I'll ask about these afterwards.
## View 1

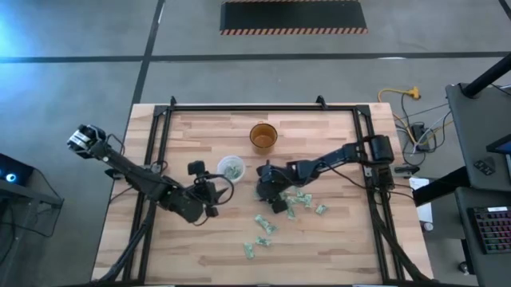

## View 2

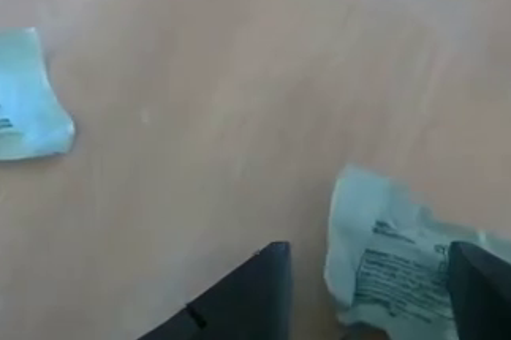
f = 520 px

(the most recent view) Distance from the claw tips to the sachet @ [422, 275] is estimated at 1 cm.
